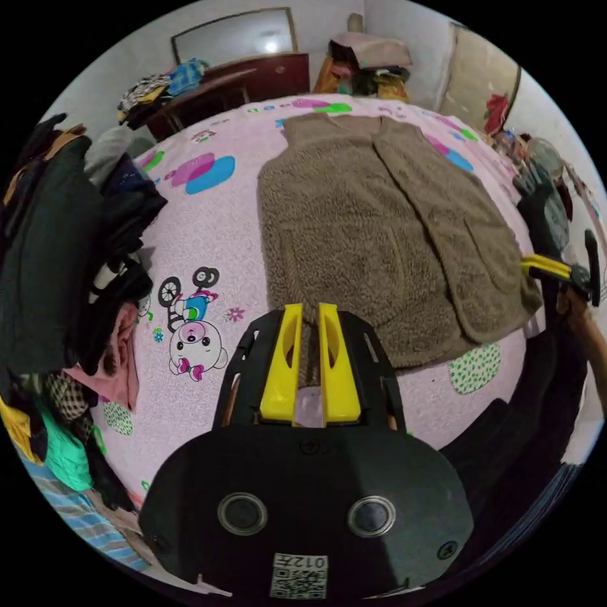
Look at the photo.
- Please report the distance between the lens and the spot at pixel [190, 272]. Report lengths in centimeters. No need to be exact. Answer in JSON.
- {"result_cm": 25}
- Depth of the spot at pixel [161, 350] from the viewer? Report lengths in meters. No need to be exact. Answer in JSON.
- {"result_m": 0.22}
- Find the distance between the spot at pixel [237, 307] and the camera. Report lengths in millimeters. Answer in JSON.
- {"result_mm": 231}
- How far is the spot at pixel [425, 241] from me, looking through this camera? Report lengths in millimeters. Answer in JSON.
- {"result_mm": 228}
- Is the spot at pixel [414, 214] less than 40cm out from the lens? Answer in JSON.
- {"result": true}
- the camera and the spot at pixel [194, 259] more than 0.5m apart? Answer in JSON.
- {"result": false}
